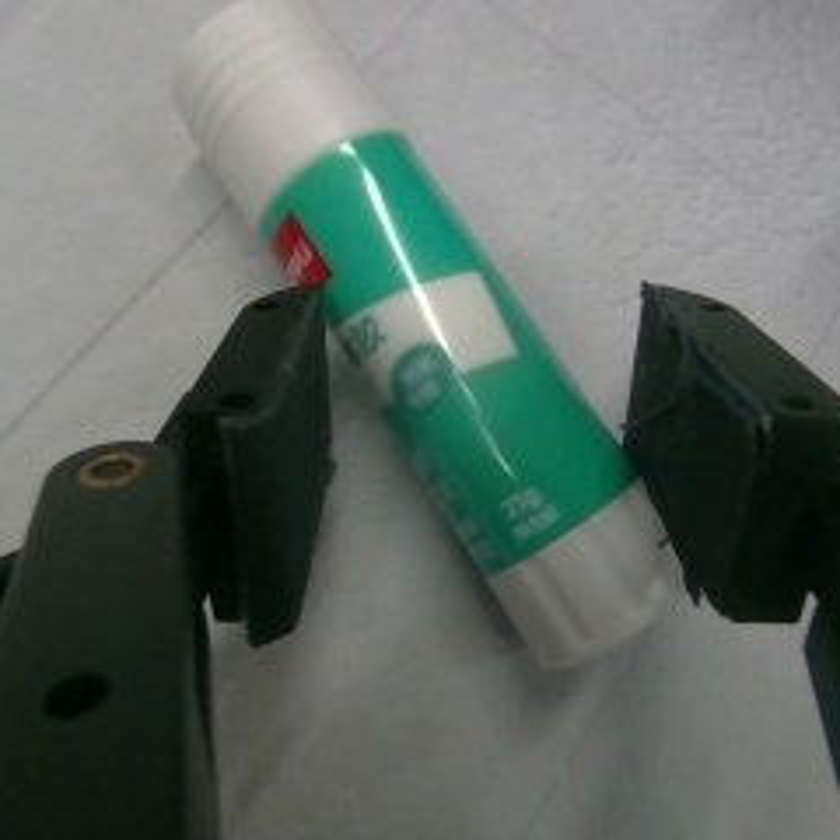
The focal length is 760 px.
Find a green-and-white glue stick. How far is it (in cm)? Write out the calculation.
Pixel: (519, 460)
Opposite edges: (361, 366), (498, 275)
Apparent span = sqrt((498 - 361)^2 + (366 - 275)^2) = 164 px
Actual span: about 2.1 cm
Distance = focal length * actual span / apparent span = 760 * 2.1 / 164 = 9.7 cm
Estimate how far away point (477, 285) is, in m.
0.097
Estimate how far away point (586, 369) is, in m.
0.122
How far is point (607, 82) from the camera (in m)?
0.137
